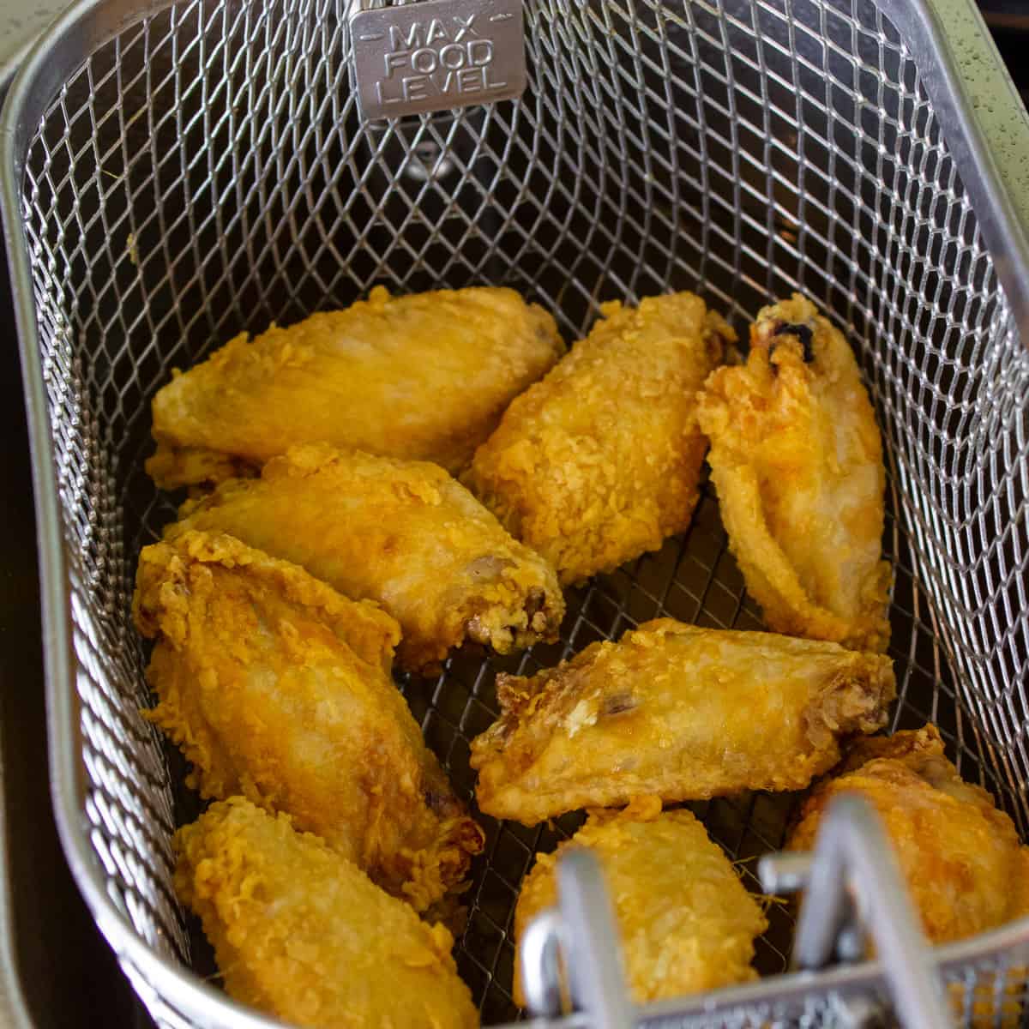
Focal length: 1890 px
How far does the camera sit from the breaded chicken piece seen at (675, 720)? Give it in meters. 0.402
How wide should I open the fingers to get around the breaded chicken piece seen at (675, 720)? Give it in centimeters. 3.8
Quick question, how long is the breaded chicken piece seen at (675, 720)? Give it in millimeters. 92
